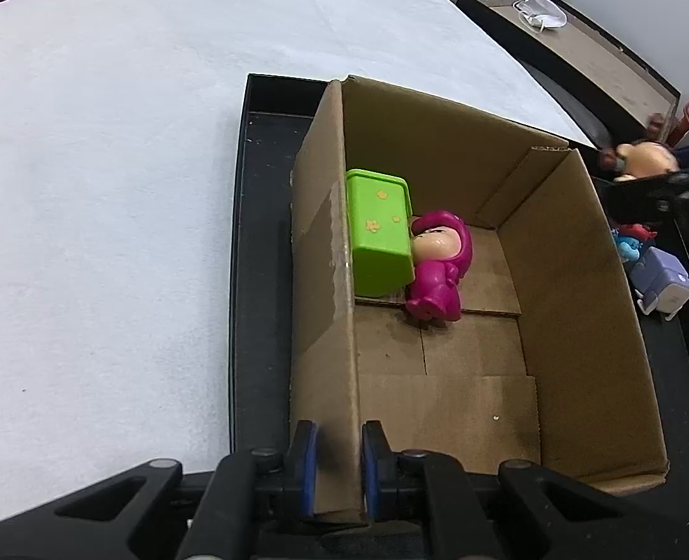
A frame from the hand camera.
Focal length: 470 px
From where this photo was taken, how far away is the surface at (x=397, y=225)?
About 23.5 cm
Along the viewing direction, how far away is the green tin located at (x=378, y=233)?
About 22.9 cm
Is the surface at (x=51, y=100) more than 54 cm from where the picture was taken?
No
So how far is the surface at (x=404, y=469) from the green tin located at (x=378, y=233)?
About 14.6 cm
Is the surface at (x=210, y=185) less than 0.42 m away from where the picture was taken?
Yes
